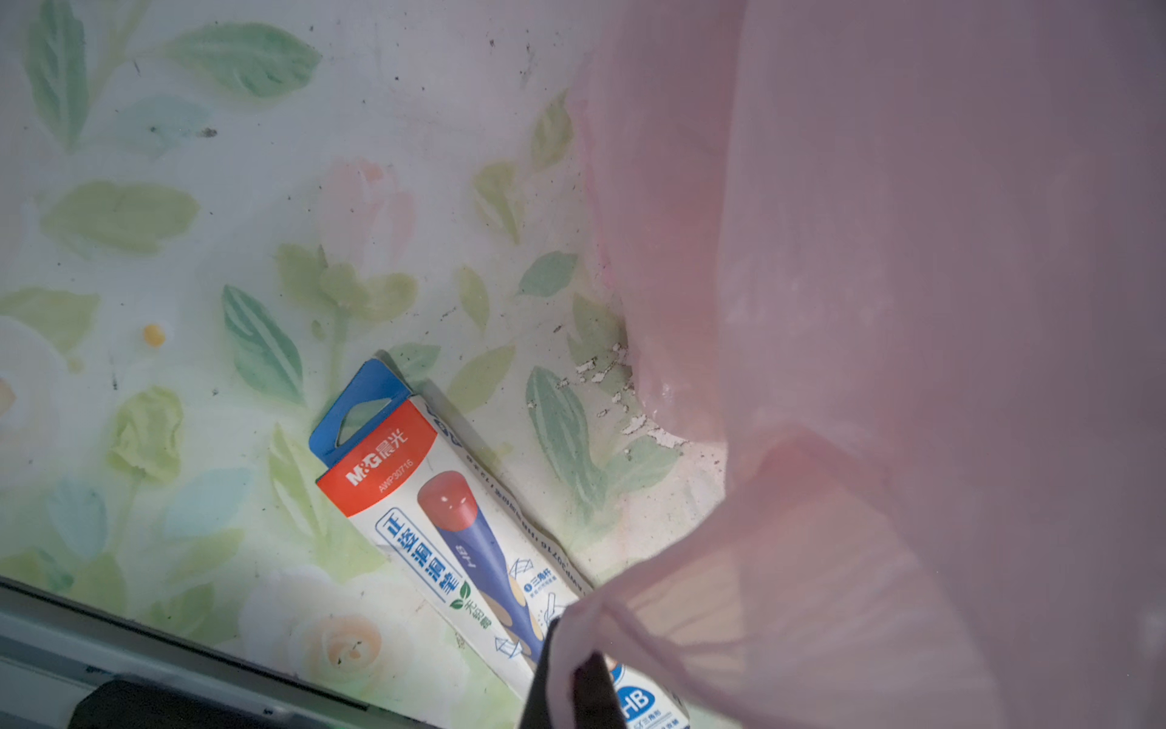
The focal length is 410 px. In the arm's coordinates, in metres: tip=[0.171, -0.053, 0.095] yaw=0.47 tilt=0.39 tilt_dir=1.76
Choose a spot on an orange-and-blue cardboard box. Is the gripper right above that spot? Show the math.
Orange-and-blue cardboard box: at (407, 482)
Spot straight below the gripper: (540, 500)
Offset right in the picture ~ -0.054 m
Offset up in the picture ~ 0.014 m
Picture right, in the arm's axes = (cos(yaw), sin(yaw)) = (cos(0.47), sin(0.47)) = (0.892, 0.453)
Picture up, in the arm's axes = (-sin(yaw), cos(yaw)) = (-0.453, 0.892)
Move = offset right * picture right + offset up * picture up = -0.054 * (0.892, 0.453) + 0.014 * (-0.453, 0.892) = (-0.055, -0.012) m
Goal = tip + move = (0.171, -0.053) + (-0.055, -0.012) = (0.116, -0.065) m
Length of the move = sqrt((-0.055)**2 + (-0.012)**2) = 0.056 m
Lined up (within 0.02 m)? 0.056 >= 0.02, so no
